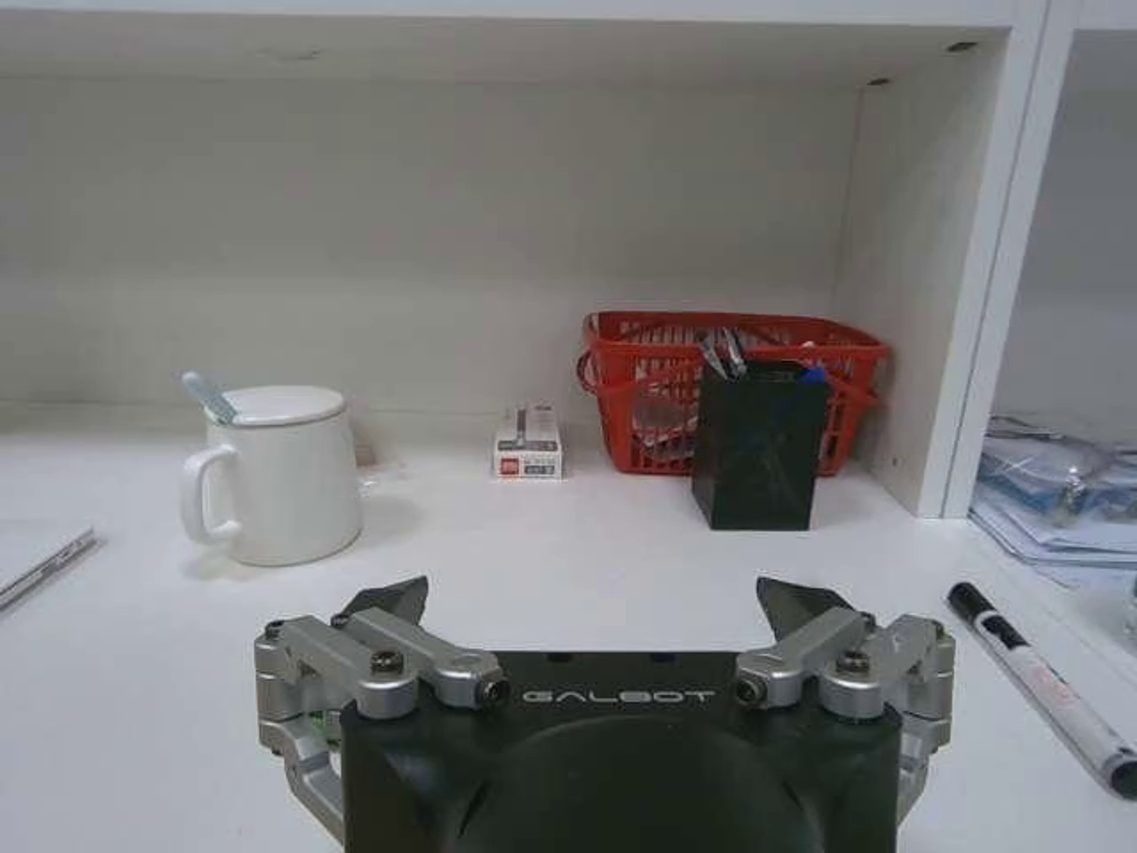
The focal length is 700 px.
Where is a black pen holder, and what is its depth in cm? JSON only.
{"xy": [766, 445], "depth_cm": 47.2}
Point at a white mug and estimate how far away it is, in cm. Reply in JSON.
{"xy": [279, 475], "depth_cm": 41.3}
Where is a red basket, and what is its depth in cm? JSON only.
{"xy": [661, 377], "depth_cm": 54.1}
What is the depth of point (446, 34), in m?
0.467
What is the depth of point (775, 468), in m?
0.477
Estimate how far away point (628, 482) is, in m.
0.575
